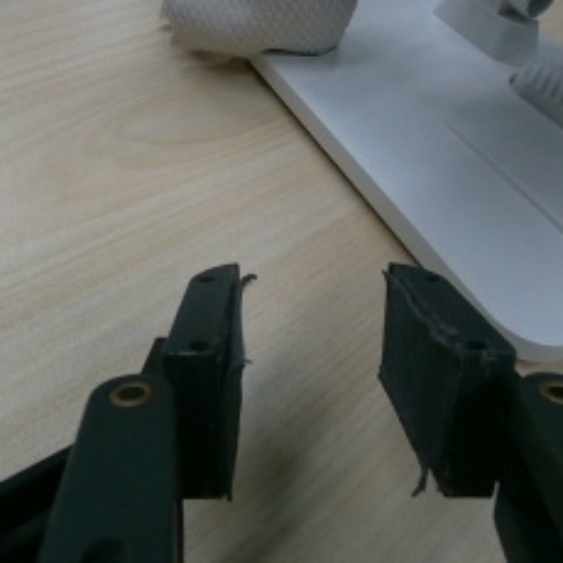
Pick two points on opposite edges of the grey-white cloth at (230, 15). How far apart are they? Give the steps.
Actual size: about 6.4 cm
Edge pixels: (165, 15), (351, 15)
Apparent size = 351 - 165 = 186 px
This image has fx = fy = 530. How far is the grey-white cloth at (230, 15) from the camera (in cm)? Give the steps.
Distance from the camera = focal length * actual size / apparent size = 530 * 6.4 / 186 = 18.2 cm
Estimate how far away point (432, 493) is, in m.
0.112
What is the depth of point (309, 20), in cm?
17.8
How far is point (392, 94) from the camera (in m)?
0.184
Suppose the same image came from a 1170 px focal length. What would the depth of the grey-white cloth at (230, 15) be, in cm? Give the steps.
Distance from the camera = focal length * actual size / apparent size = 1170 * 6.4 / 186 = 40.3 cm
